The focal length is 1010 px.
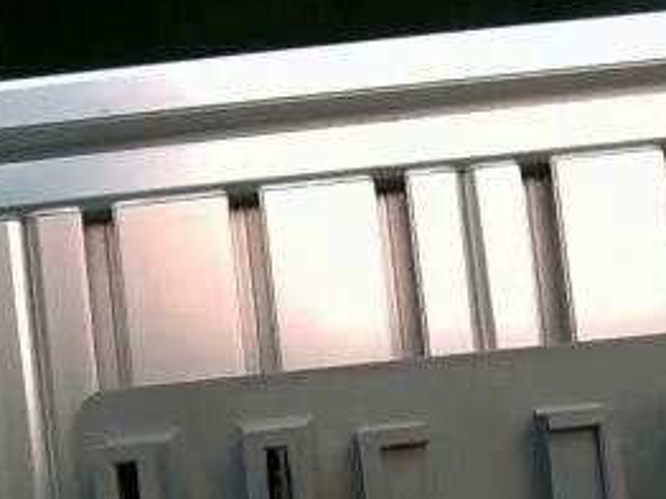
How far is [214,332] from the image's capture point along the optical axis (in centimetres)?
26.8

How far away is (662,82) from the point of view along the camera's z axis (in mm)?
291

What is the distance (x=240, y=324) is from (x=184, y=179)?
42mm

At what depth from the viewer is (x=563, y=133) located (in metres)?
0.284

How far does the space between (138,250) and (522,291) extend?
0.340 feet

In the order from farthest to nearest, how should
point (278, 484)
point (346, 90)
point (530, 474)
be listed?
point (346, 90)
point (530, 474)
point (278, 484)

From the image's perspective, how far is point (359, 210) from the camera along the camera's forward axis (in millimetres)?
276

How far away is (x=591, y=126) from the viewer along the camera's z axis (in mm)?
284

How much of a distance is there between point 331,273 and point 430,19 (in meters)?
0.935

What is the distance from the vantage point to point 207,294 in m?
0.270

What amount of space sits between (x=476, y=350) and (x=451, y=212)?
0.125ft

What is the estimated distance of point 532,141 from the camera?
0.283 m

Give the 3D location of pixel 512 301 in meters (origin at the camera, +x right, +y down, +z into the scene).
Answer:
(0.048, 0.014, 0.274)

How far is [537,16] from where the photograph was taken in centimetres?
117.3

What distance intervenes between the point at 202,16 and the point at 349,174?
919 millimetres

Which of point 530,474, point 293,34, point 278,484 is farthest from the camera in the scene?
point 293,34

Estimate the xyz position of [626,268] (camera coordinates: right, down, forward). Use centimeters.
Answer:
(7.9, 0.6, 27.7)

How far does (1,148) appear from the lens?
10.97 inches

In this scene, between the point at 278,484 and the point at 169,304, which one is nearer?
the point at 278,484

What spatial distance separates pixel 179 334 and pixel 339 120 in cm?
7.3

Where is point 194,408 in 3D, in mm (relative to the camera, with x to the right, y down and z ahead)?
(-36, 41, 259)

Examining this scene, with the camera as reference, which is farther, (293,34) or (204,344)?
(293,34)
